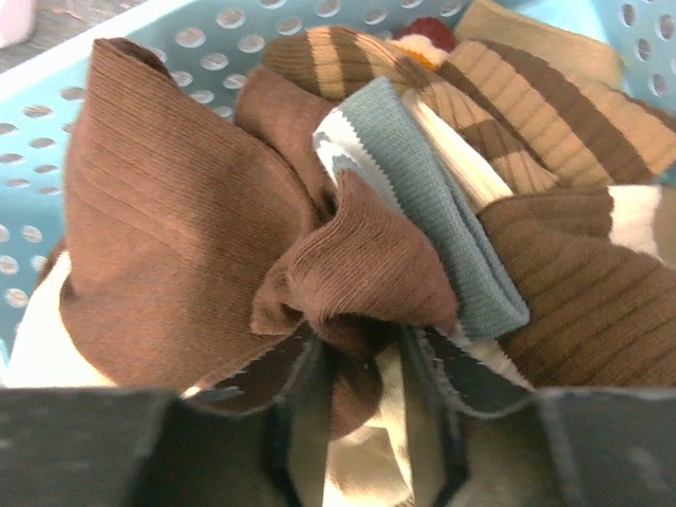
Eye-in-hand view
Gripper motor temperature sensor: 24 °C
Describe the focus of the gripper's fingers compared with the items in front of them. The fingers are blurrier
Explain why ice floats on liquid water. Ice floats because it is less dense than liquid water.
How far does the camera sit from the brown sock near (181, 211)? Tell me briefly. Looks like 4.8 inches.
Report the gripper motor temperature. 24 °C
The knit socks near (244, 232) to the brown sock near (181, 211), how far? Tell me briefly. roughly 0.7 inches
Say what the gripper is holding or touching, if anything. A brown knit fabric item
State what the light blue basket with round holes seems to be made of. The basket seems to be made of plastic.
